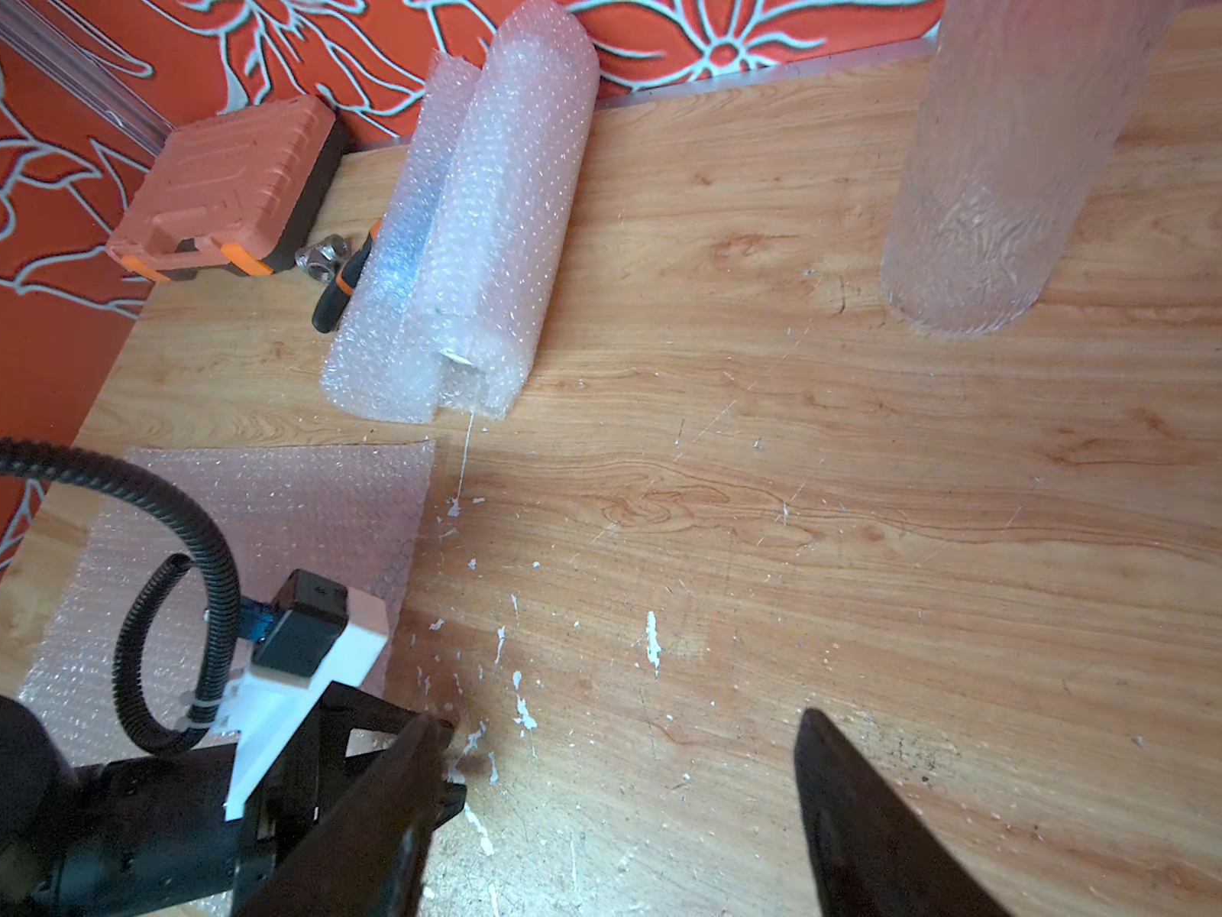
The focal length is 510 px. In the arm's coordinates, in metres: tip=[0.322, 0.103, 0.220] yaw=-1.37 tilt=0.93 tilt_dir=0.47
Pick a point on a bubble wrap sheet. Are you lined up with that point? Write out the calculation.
Bubble wrap sheet: at (318, 507)
Going straight down, the gripper lands at: (751, 709)
Error right in the image ≈ -0.343 m
Error up in the image ≈ 0.136 m
Image right, in the arm's axes = (cos(yaw), sin(yaw)) = (cos(-1.37), sin(-1.37)) = (0.199, -0.980)
Image up, in the arm's axes = (-sin(yaw), cos(yaw)) = (0.980, 0.199)
Move = error right * image right + error up * image up = -0.343 * (0.199, -0.980) + 0.136 * (0.980, 0.199) = (0.065, 0.363) m
Goal = tip + move = (0.322, 0.103) + (0.065, 0.363) = (0.387, 0.466) m
Length of the move = sqrt(0.065^2 + 0.363^2) = 0.369 m
Lined up (within 0.02 m)? 0.369 >= 0.02, so no
